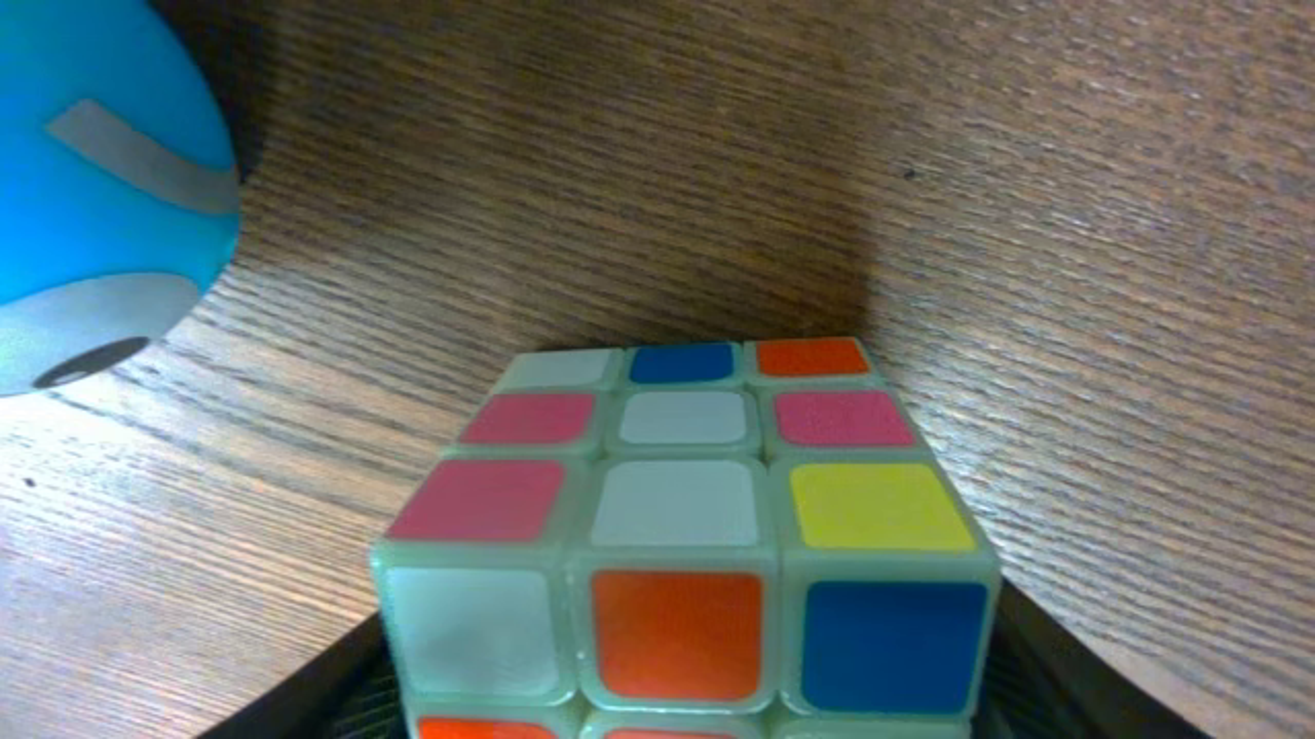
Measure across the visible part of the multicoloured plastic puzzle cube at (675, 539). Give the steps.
Real span ≈ 5.8 cm
Endpoints: (376, 545), (982, 534)
Apparent span = √((982 − 376)² + (545 − 534)²) = 606 px
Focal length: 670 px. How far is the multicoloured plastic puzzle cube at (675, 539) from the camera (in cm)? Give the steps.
Depth = focal length × real span ÷ apparent span = 670 × 5.8 ÷ 606 = 6.4 cm
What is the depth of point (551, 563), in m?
0.06
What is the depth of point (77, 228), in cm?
6.9
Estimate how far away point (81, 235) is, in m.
0.07
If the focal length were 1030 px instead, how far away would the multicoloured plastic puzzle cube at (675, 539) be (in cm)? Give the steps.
Depth = focal length × real span ÷ apparent span = 1030 × 5.8 ÷ 606 = 9.9 cm
